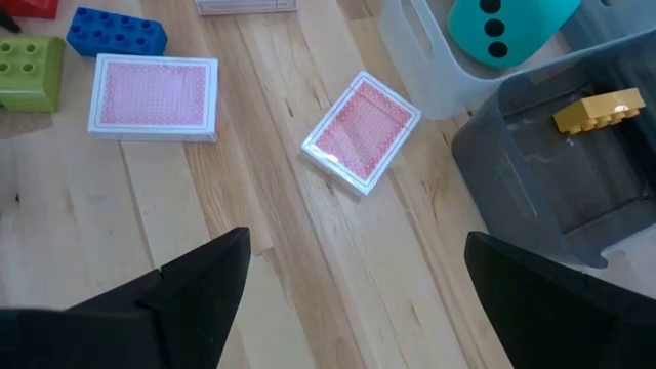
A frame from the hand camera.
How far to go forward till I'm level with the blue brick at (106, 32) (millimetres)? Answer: 192 mm forward.
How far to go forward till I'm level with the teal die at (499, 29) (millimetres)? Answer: 214 mm forward.
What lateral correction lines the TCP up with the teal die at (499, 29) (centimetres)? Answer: Around 13.5 cm right.
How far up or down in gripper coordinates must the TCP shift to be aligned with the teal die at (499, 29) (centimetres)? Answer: The up/down offset of the teal die at (499, 29) from the tool axis, in gripper coordinates, is 8.1 cm up.
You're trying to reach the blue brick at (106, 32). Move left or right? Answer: I'm going with left.
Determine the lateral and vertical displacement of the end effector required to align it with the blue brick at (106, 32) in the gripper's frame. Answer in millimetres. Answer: It's 187 mm left and 78 mm up in the gripper's frame.
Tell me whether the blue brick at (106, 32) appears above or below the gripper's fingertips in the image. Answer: The blue brick at (106, 32) appears above the gripper's fingertips in the image.
